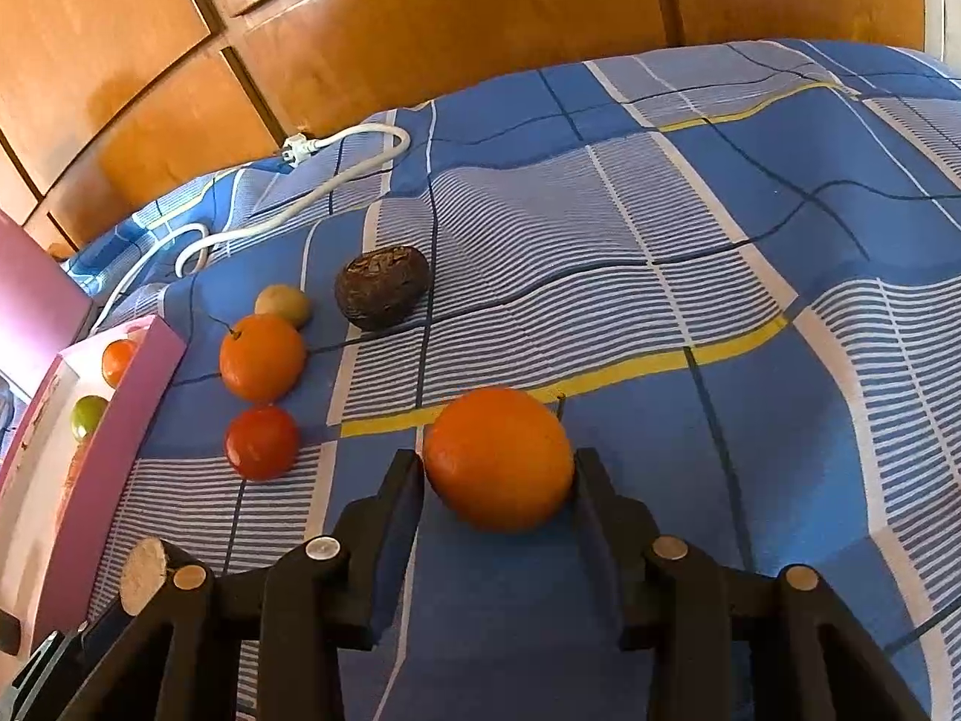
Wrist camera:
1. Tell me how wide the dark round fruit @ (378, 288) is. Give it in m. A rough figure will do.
My estimate is 0.04 m.
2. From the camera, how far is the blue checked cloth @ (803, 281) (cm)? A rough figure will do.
The camera is 13 cm from the blue checked cloth @ (803, 281).
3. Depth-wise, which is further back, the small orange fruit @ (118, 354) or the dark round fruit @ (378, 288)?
The small orange fruit is the more distant one.
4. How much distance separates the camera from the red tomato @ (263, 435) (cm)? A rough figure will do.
It's 15 cm away.
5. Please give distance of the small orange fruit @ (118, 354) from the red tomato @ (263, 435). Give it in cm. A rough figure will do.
17 cm
